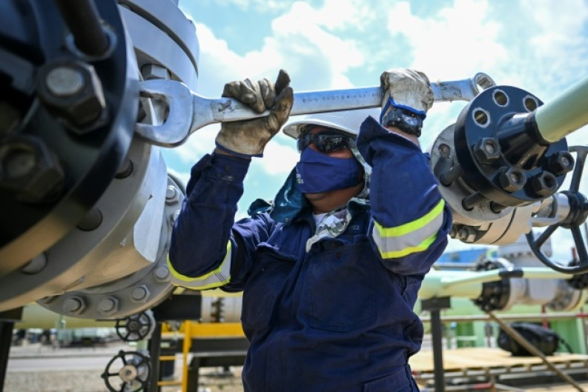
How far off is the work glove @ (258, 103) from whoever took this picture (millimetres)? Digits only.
1432
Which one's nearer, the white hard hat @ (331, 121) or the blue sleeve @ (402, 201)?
blue sleeve
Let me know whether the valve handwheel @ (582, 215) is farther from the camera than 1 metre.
yes
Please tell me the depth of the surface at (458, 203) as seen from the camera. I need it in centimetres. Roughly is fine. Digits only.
175
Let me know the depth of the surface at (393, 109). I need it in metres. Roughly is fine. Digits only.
1.61
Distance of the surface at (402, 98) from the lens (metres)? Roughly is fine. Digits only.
1.62
